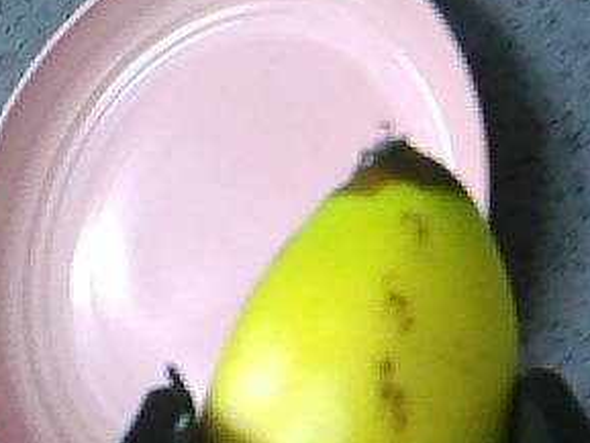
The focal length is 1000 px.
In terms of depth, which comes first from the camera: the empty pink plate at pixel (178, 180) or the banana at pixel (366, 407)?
the banana
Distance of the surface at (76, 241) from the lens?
0.360 m
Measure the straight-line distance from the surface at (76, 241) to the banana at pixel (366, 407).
0.280 m
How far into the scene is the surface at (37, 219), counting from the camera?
0.362 m
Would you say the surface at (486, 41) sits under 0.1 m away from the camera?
no
